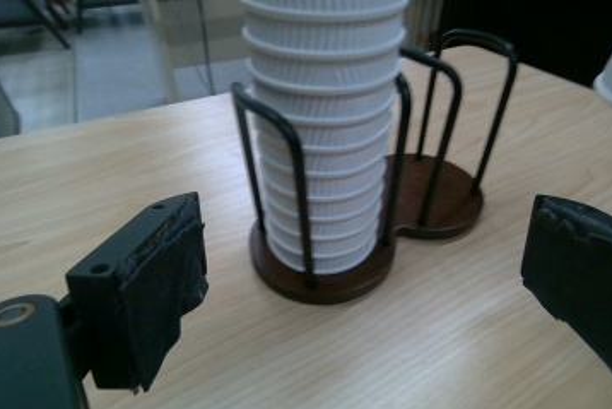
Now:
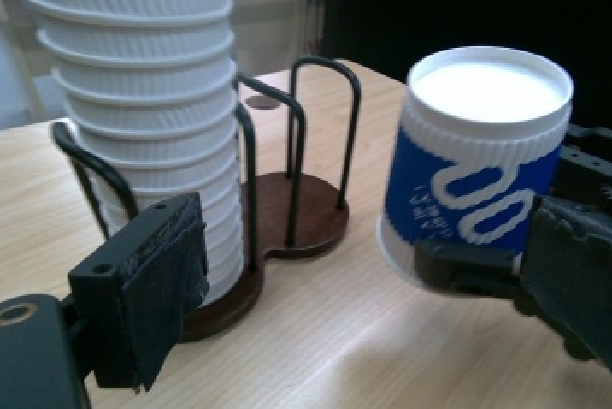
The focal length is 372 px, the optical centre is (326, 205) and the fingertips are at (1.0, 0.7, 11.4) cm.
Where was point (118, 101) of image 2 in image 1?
[302, 56]
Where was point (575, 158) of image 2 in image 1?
out of view
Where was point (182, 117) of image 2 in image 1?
[356, 74]
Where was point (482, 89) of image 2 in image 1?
out of view
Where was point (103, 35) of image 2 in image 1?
out of view
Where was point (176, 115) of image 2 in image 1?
[352, 72]
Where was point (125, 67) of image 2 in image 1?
[316, 21]
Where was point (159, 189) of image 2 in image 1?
[322, 147]
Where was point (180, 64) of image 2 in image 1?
[365, 18]
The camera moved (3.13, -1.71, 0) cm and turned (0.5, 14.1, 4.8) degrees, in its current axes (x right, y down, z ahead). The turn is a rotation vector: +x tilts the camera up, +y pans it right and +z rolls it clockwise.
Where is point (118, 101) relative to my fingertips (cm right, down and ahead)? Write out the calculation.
In image 1: (302, 56)
Lens distortion: small
Without the rotation = (302, 56) rotated by (-0.5, -14.1, -4.8) degrees = (194, 59)
Disparity in x = 194 - 118 = 76 px
Pixels from centre = 194 - 326 = -132 px
Depth = (focal length * move right - pixels from centre * move ahead) / disparity = (372 * 3.13 - (-132) * 0) / 76 = (1164.36 - 0) / 76 = 1164.36 / 76 = 15.3 cm
Right of the camera = (x - centre x) * depth / focal length = (118 - 326) * 15.3 / 372 = -8.6 cm
Down from the camera = (y - centre y) * depth / focal length = (101 - 205) * 15.3 / 372 = -4.3 cm
Offset = (right, down, depth) - fingertips = (-8.6, -4.3, 15.3) - (1.0, 0.7, 11.4) = (-9.6, -5.0, 3.9) cm
Would closing now pinch that exact spot? no
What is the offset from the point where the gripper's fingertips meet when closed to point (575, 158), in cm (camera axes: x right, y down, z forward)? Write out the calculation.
In image 1: out of view, so can't triangulate
Depth: about 18.1 cm
Right of the camera = (x - centre x) * depth / focal length = (575 - 326) * 18.1 / 372 = 12.1 cm
Down from the camera = (y - centre y) * depth / focal length = (158 - 205) * 18.1 / 372 = -2.3 cm
Offset = (right, down, depth) - fingertips = (12.1, -2.3, 18.1) - (1.0, 0.7, 11.4) = (11.1, -3.0, 6.7) cm
Would closing now pinch that exact spot? no
